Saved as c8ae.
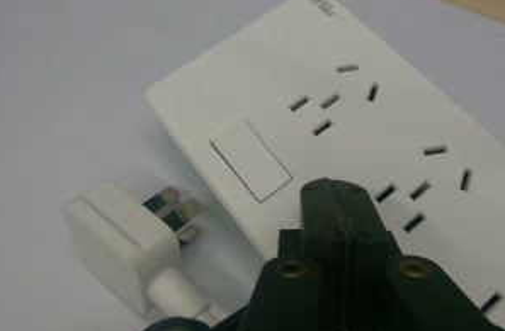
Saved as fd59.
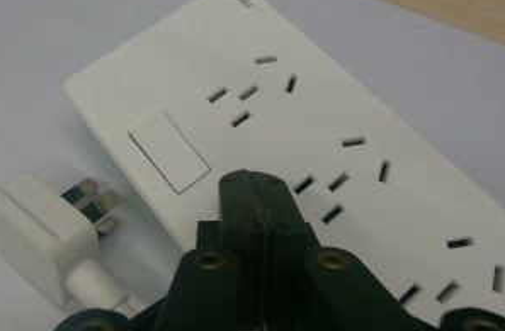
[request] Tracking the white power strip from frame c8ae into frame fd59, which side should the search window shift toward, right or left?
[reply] left
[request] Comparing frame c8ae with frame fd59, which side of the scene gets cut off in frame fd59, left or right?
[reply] left
